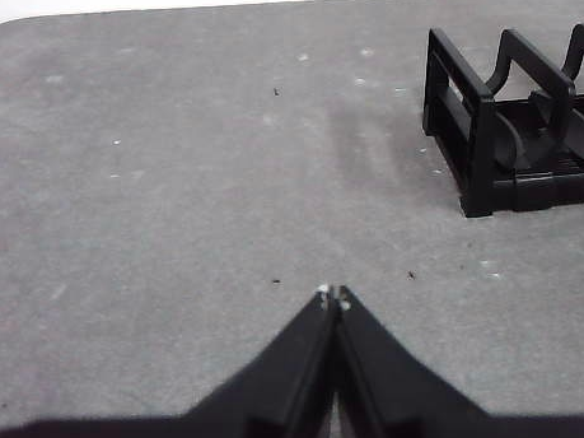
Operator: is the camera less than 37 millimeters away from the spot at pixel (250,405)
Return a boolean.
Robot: false
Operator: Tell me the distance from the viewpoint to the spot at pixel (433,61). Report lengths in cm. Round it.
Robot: 40
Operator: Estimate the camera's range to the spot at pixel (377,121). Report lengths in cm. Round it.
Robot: 45
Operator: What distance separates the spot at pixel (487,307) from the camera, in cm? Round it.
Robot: 28
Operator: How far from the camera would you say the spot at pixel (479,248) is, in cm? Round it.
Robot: 32
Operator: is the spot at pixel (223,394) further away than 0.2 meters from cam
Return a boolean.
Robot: false
